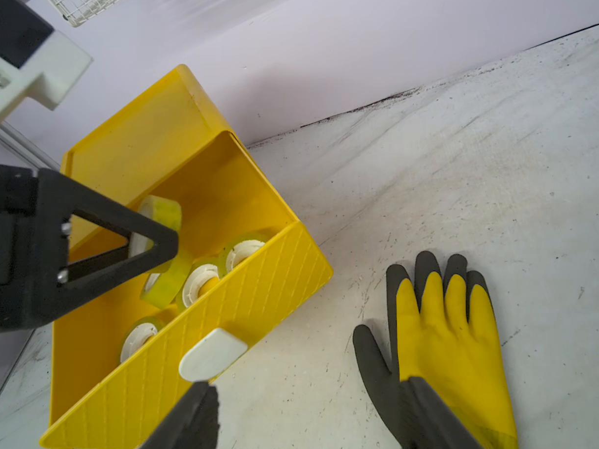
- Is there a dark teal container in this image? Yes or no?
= No.
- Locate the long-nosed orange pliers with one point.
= Long-nosed orange pliers not visible.
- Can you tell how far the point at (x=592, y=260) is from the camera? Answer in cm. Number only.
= 30.4
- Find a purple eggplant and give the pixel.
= No purple eggplant in this image.
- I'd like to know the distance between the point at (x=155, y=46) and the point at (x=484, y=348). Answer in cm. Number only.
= 59.1
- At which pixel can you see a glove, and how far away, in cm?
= (x=445, y=338), 29.9 cm
